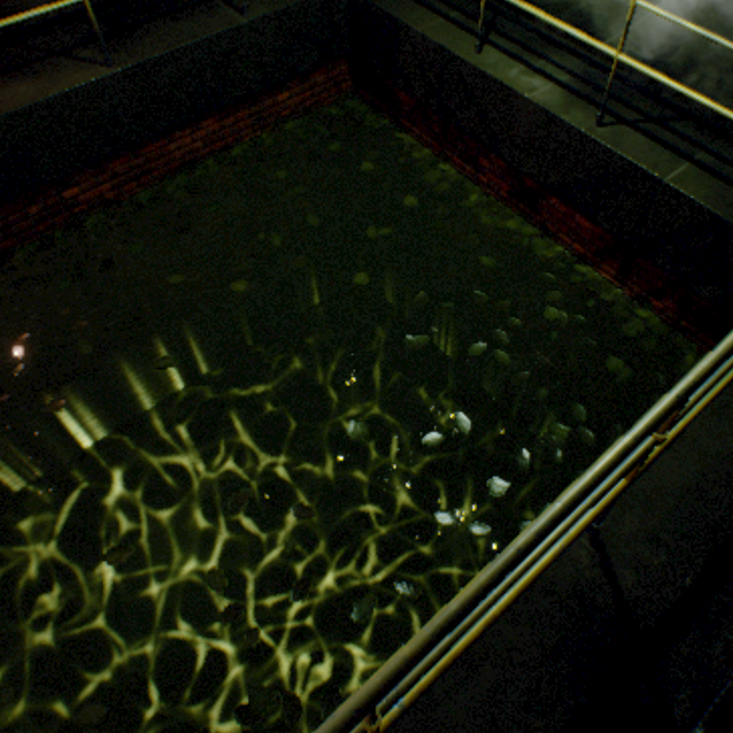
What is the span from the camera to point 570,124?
4537 mm

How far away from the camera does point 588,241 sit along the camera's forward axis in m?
5.18

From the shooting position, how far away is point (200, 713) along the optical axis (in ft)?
23.6

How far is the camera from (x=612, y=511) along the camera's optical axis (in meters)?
2.98

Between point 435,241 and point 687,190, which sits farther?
point 435,241

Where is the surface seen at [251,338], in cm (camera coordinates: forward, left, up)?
(867, 150, 41)

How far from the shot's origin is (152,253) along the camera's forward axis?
6.63 meters

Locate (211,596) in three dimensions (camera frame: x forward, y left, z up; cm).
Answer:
(788, 177, -262)

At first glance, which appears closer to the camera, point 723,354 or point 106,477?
point 723,354

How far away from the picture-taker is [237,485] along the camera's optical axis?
27.6 ft

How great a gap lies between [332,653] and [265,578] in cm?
121

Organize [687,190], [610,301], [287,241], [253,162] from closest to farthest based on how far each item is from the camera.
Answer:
[687,190] < [610,301] < [253,162] < [287,241]

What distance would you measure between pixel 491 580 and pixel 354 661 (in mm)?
6187

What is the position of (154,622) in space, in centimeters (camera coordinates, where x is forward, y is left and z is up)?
(774, 236, -285)

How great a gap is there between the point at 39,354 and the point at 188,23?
3.49 meters

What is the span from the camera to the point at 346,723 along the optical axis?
4.66 feet

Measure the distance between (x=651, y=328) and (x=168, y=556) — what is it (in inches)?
238

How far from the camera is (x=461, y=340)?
800cm

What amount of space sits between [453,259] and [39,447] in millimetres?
5052

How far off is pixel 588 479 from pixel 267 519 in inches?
277

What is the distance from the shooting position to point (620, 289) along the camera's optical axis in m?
5.18

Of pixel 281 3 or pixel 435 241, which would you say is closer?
pixel 281 3

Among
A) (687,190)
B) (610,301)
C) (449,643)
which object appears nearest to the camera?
(449,643)
